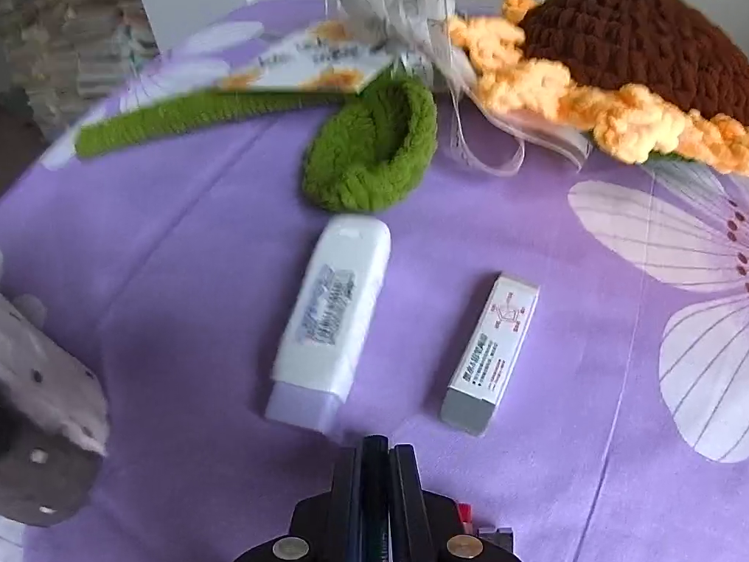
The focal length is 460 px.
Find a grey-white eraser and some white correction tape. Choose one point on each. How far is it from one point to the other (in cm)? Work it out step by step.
Grey-white eraser: pixel (489, 354), depth ≈ 13.9 cm
White correction tape: pixel (328, 318), depth ≈ 14.2 cm
Difference in the image plane ≈ 5.2 cm
Depth difference = 14.2 − 13.9 = 0.3 cm
Distance = √(difference in the image plane² + depth difference²) = √(5.2² + 0.3²) = 5.2 cm
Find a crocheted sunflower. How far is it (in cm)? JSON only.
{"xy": [633, 58], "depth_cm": 13.5}
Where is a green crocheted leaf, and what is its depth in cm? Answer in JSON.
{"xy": [368, 154], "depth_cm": 18.4}
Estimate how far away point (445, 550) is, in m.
0.075
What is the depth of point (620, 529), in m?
0.116
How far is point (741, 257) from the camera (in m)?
0.164
